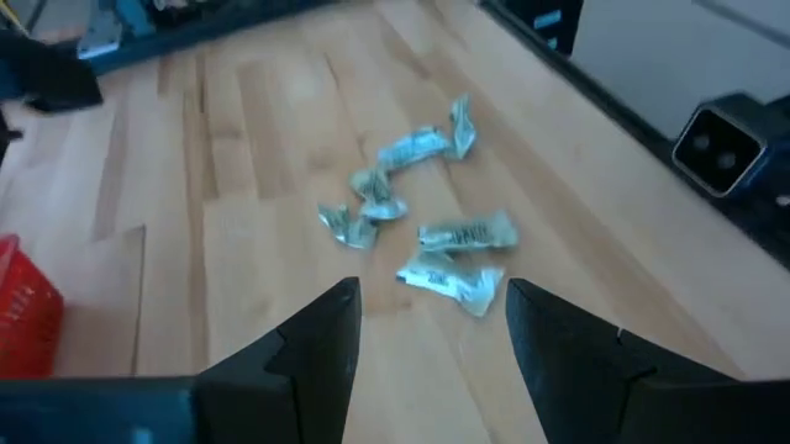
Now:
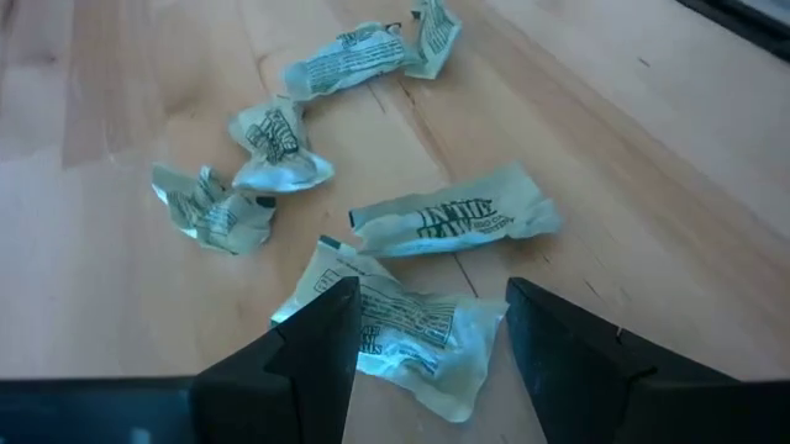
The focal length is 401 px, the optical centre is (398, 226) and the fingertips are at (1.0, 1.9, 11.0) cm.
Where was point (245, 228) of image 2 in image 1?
[367, 236]
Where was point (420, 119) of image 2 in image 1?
[452, 181]
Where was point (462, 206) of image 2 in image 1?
[471, 229]
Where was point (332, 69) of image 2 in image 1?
[405, 153]
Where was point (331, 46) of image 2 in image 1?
[404, 140]
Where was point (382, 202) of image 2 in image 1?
[432, 226]
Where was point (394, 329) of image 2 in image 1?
[453, 276]
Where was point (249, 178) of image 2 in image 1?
[366, 211]
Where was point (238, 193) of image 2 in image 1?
[362, 218]
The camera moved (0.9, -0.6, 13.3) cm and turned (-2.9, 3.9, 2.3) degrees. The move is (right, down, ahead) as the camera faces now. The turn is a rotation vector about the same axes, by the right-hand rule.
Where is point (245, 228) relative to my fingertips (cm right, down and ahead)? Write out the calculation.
Same point in image 1: (367, 236)
Lens distortion: small
Without the rotation = (367, 236) rotated by (2.9, -3.9, -2.3) degrees = (339, 217)
Disparity in x = 339 - 245 = 94 px
Pixels from centre = 339 - 398 = -59 px
Depth = (focal length * move right - pixels from centre * move ahead) / disparity = (401 * 0.9 - (-59) * 13.3) / 94 = (360.9 - (-784.7)) / 94 = 1145.6 / 94 = 12.2 cm
Right of the camera = (x - centre x) * depth / focal length = (245 - 398) * 12.2 / 401 = -4.7 cm
Down from the camera = (y - centre y) * depth / focal length = (228 - 226) * 12.2 / 401 = 0.1 cm
From the fingertips = (right, down, depth) - fingertips = (-4.7, 0.1, 12.2) - (1.0, 1.9, 11.0) = (-5.7, -1.8, 1.2) cm
Between the fingers? no
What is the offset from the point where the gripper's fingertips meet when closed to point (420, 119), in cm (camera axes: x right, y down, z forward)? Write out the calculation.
Same point in image 1: (452, 181)
Lens distortion: small
Without the rotation = (452, 181) rotated by (2.9, -3.9, -2.3) degrees = (422, 159)
Disparity in y = 159 - 119 = 40 px
Pixels from centre = 159 - 226 = -67 px
Depth = (focal length * move down - pixels from centre * move ahead) / disparity = (401 * (-0.6) - (-67) * 13.3) / 40 = (-240.6 - (-891.1)) / 40 = 650.5 / 40 = 16.3 cm
Right of the camera = (x - centre x) * depth / focal length = (420 - 398) * 16.3 / 401 = 0.9 cm
Down from the camera = (y - centre y) * depth / focal length = (119 - 226) * 16.3 / 401 = -4.3 cm
From the fingertips = (right, down, depth) - fingertips = (0.9, -4.3, 16.3) - (1.0, 1.9, 11.0) = (-0.1, -6.2, 5.3) cm
Between the fingers? no
